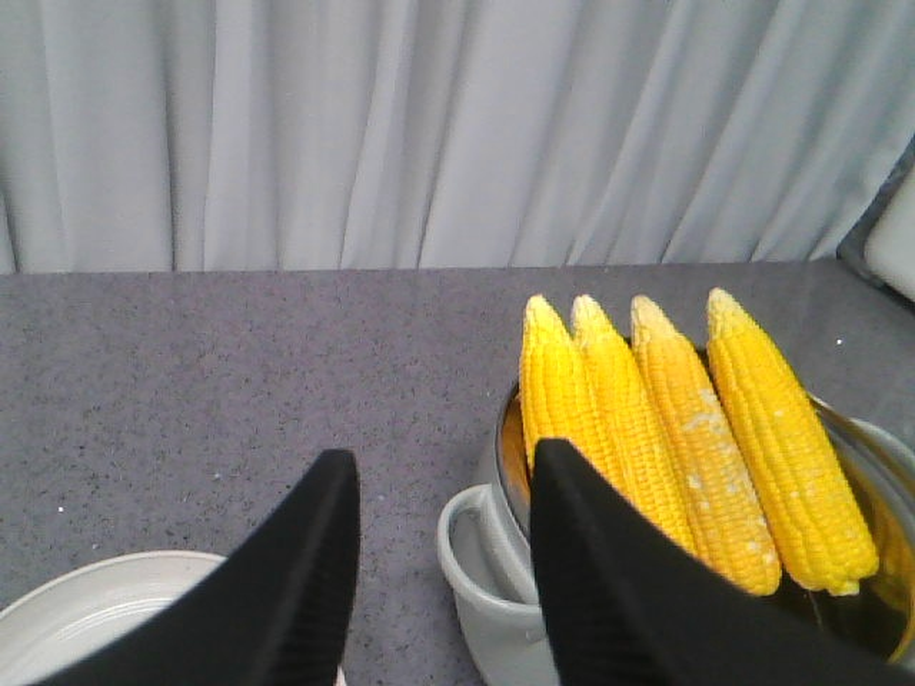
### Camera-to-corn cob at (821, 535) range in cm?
Around 37.4 centimeters.

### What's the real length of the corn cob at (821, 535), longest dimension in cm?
Around 18.5 centimeters.

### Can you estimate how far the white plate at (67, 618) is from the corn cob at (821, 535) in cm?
Around 39.7 centimeters.

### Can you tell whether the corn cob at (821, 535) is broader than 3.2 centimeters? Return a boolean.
True

